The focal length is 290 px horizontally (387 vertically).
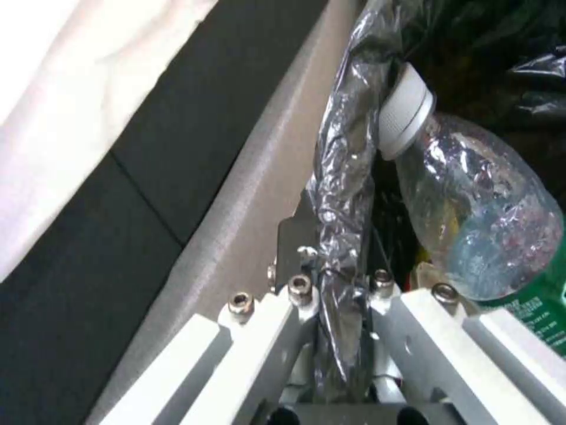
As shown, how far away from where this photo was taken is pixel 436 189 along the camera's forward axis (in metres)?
0.14

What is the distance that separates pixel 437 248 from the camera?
14.7 centimetres

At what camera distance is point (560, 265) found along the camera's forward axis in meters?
0.13

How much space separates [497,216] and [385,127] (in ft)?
0.20

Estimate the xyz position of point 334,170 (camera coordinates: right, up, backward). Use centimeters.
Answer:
(2.0, 1.2, -10.9)

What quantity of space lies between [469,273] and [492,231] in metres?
0.02

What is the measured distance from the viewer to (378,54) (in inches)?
4.59

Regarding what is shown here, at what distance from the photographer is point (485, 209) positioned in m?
0.13

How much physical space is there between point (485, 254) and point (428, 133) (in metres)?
0.05

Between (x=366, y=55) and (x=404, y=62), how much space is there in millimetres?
28

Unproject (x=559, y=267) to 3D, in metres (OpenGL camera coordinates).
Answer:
(0.128, -0.018, -0.131)

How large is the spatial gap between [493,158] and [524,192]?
0.057ft

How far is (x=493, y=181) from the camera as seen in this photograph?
0.433 ft

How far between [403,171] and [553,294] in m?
0.08

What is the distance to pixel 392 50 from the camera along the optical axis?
4.70 inches

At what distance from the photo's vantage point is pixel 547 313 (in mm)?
136

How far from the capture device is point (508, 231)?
0.433ft

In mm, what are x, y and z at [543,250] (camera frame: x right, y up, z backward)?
(121, -12, -131)
